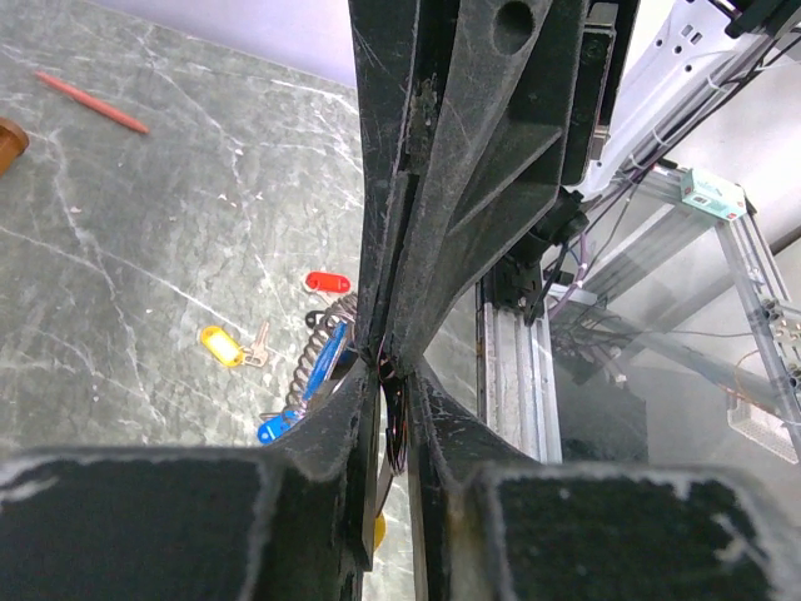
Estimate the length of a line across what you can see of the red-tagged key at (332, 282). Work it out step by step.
Real span ~ 4.9 cm
Opposite edges: (306, 282), (349, 282)
Apparent span = 349 - 306 = 43 px
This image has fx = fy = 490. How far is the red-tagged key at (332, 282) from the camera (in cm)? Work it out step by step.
Depth = focal length * real span / apparent span = 490 * 4.9 / 43 = 55.8 cm
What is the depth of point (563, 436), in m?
0.619
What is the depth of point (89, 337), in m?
0.442
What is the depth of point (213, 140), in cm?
60.3
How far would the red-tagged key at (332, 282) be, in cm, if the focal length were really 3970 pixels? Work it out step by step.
Depth = focal length * real span / apparent span = 3970 * 4.9 / 43 = 452.4 cm
